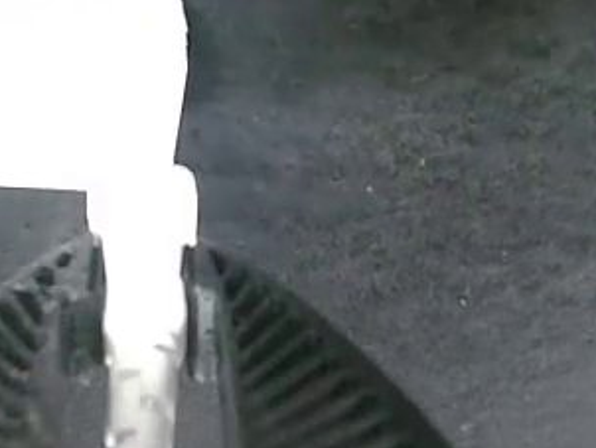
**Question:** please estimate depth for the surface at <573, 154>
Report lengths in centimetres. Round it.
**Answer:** The camera is 17 centimetres from the surface at <573, 154>.

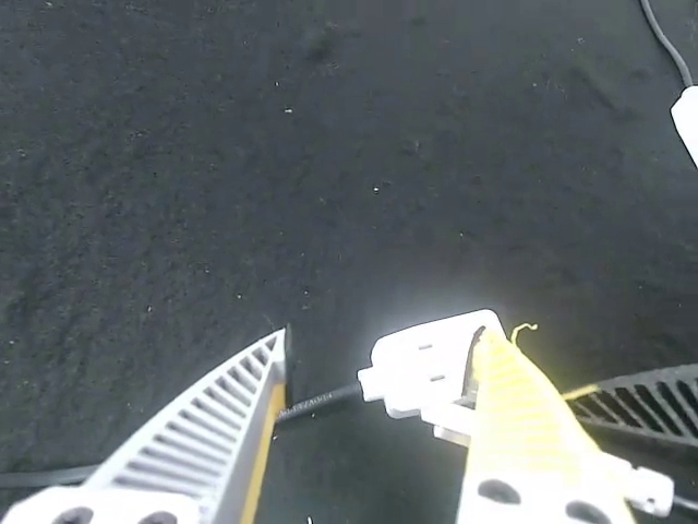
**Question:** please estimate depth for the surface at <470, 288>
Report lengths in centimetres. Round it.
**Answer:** The camera is 22 centimetres from the surface at <470, 288>.

